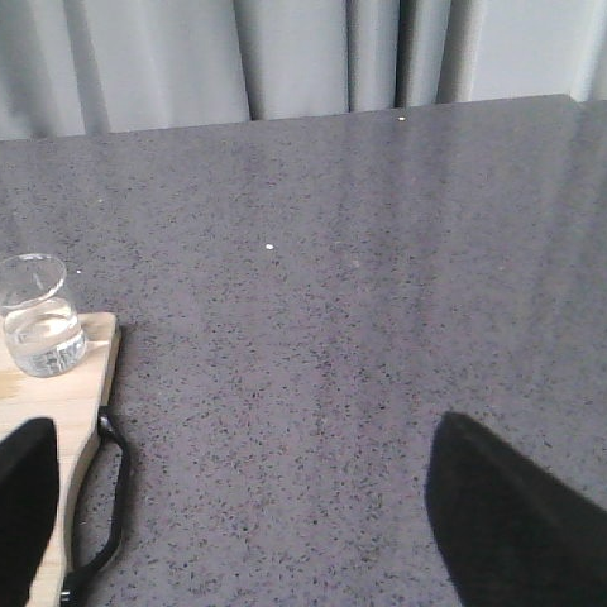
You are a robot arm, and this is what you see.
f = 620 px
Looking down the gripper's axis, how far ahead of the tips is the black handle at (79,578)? 12.1 centimetres
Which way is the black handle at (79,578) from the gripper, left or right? left
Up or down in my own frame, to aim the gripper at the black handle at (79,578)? down
